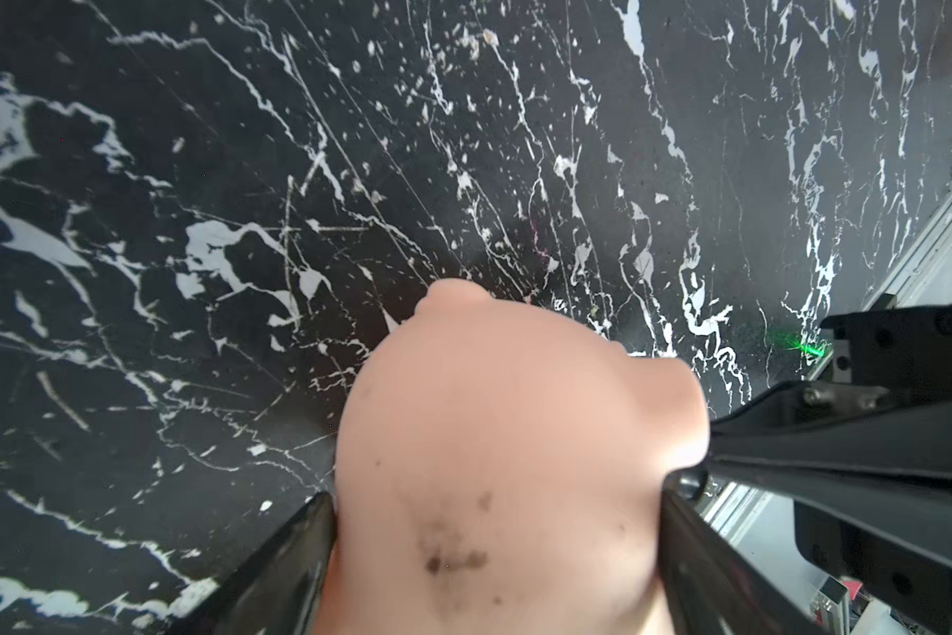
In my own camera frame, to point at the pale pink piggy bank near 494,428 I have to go up.
